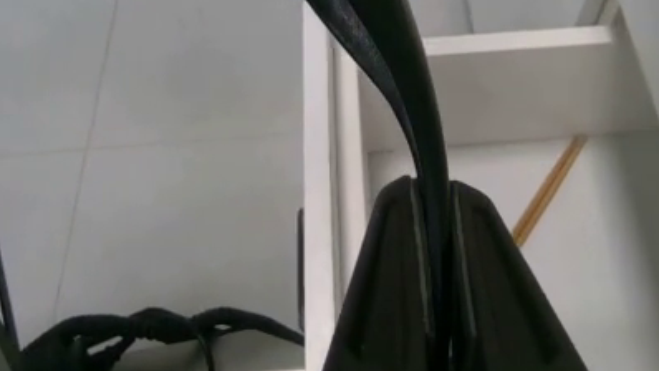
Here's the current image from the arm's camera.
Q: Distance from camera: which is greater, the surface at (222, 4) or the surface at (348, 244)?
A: The surface at (222, 4).
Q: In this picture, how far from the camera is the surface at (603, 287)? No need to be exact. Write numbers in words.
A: Forty-eight centimetres.
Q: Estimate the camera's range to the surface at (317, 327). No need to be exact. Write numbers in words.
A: Thirty-one centimetres.
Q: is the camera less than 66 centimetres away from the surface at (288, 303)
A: Nope.
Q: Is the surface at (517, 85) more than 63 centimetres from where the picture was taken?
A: Nope.
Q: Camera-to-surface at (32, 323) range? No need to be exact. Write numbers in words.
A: Ninety-seven centimetres.
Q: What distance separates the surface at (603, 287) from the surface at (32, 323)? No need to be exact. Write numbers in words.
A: Ninety-one centimetres.
